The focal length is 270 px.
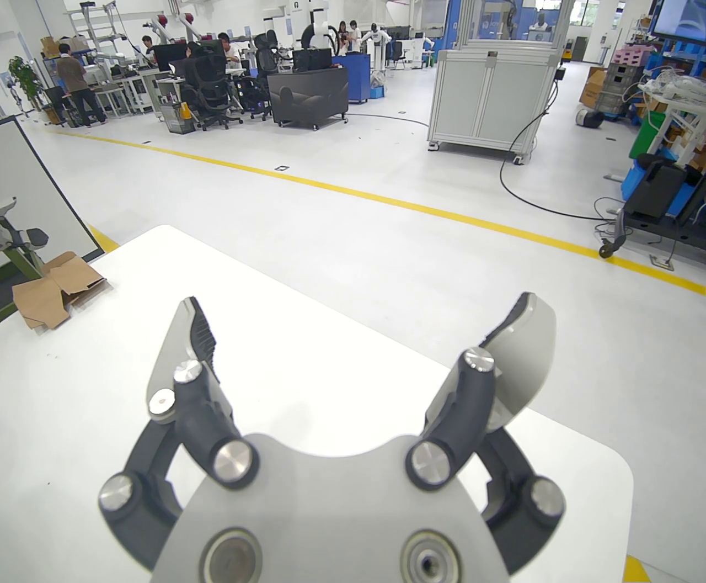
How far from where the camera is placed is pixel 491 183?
2150 millimetres

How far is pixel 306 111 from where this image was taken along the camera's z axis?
10.341 feet

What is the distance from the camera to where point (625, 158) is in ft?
8.19

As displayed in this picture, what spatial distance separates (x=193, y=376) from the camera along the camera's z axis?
0.256 feet

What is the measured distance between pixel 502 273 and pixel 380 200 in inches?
39.70

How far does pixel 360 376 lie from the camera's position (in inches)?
14.61

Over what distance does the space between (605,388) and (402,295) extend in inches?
33.93

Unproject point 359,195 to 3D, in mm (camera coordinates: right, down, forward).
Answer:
(90, -649, 2043)

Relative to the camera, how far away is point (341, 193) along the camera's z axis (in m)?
2.08

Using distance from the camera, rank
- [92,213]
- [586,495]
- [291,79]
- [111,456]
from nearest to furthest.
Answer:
[586,495] < [111,456] < [92,213] < [291,79]

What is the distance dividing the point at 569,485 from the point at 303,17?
601.9 cm

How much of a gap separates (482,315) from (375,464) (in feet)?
4.21

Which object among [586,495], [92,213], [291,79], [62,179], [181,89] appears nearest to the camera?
[586,495]

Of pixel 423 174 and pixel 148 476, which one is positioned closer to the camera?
pixel 148 476

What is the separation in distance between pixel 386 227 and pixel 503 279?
2.482 feet

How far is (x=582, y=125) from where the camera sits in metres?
3.33

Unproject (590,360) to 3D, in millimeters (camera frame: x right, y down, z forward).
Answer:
(969, 324, 986)

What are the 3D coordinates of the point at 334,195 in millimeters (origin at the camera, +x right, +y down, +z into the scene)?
(-104, -662, 2069)

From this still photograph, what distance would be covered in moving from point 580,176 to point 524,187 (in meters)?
0.66

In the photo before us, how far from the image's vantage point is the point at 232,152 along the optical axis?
9.182 ft

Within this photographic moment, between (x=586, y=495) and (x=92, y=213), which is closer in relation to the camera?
(x=586, y=495)

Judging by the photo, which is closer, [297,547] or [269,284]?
[297,547]

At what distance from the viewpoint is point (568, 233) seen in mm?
1603
